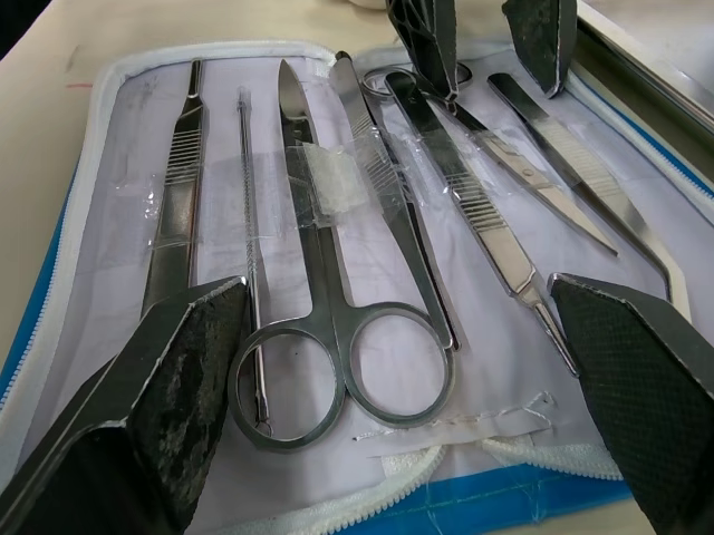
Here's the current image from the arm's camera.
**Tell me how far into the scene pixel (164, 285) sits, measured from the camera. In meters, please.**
I'd estimate 0.105 meters.

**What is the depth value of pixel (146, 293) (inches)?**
Approximately 4.1 inches.

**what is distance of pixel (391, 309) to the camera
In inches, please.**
Roughly 3.9 inches from the viewpoint.

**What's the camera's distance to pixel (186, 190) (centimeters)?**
It's about 12.6 centimeters away.

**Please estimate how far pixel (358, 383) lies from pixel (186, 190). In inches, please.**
~3.0 inches

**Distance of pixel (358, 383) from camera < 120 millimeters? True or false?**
True.

